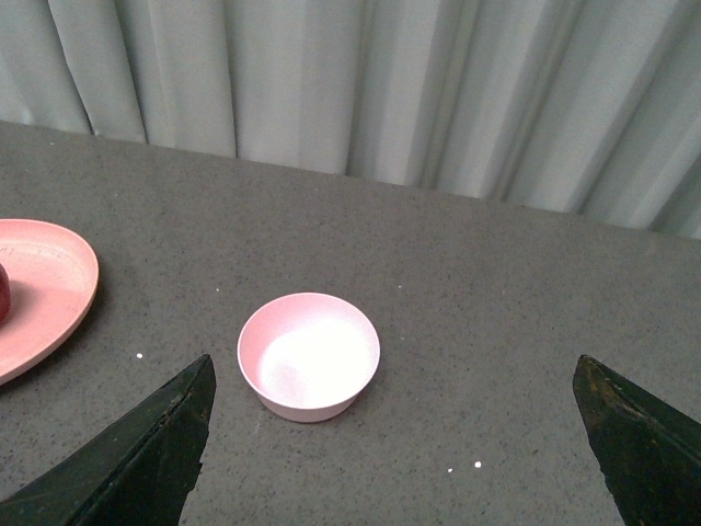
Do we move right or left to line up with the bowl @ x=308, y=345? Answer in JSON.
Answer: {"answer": "left"}
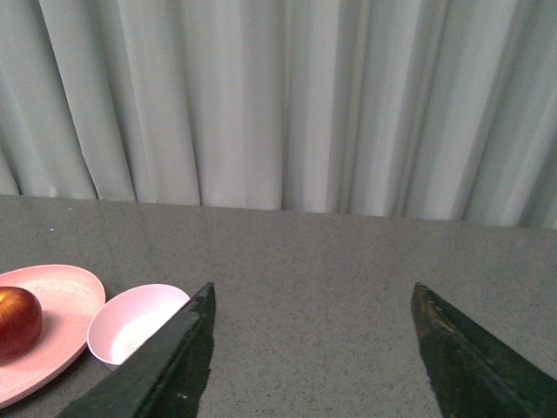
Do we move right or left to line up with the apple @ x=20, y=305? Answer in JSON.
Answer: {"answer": "left"}
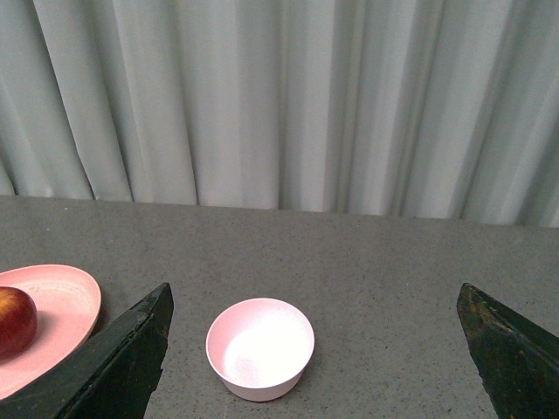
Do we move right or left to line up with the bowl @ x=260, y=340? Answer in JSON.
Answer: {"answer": "left"}
